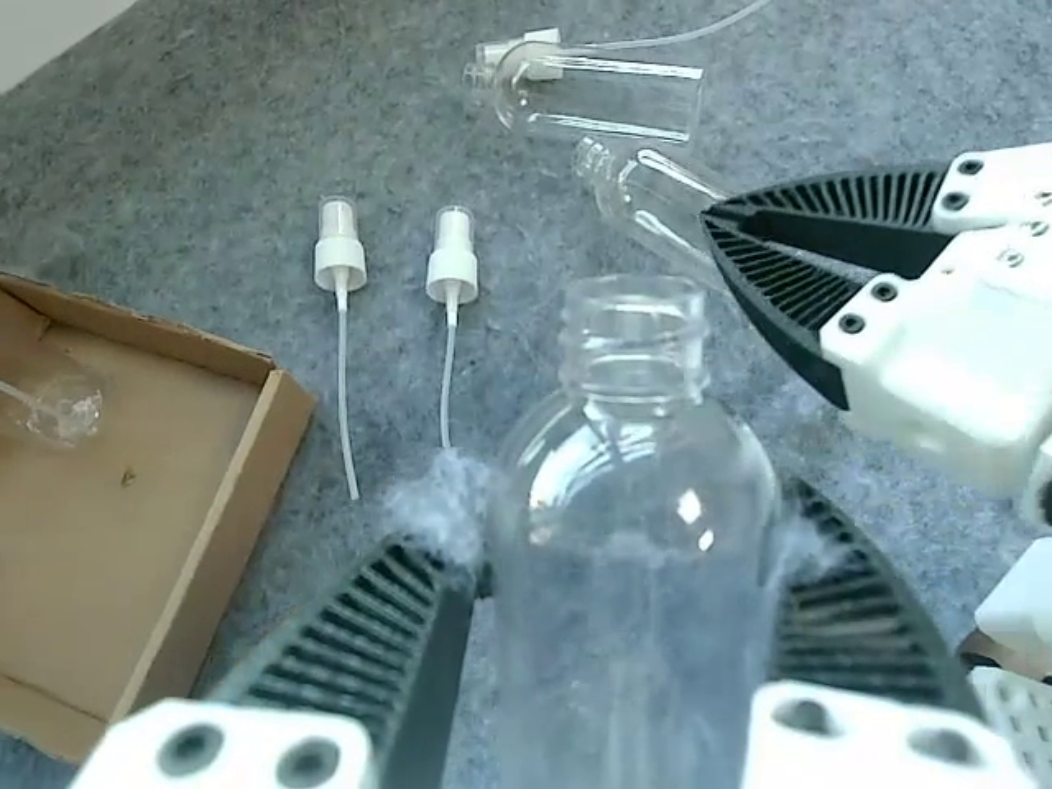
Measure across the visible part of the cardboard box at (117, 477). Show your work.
Actual size ≈ 16.0 cm
Opposite edges: (39, 746), (162, 322)
Apparent size = √((162 - 39)² + (746 - 322)²) = 441 px
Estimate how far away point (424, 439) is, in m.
0.318
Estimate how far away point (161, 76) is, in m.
0.398
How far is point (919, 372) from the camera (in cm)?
15.1
